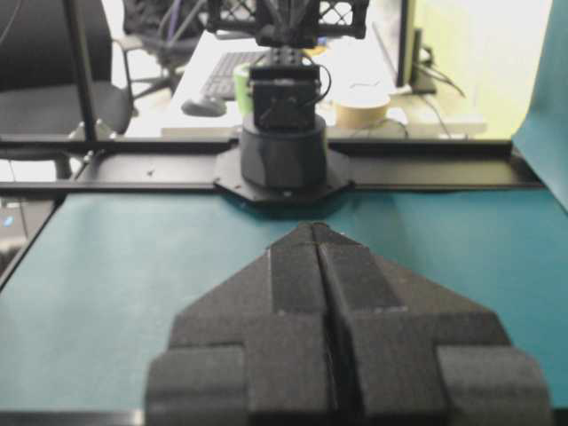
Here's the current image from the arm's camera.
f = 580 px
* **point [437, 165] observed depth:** 78.3cm.
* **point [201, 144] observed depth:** 84.4cm.
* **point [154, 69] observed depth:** 340.7cm.
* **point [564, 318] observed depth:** 50.1cm.
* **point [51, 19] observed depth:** 182.7cm.
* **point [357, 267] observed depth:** 11.3cm.
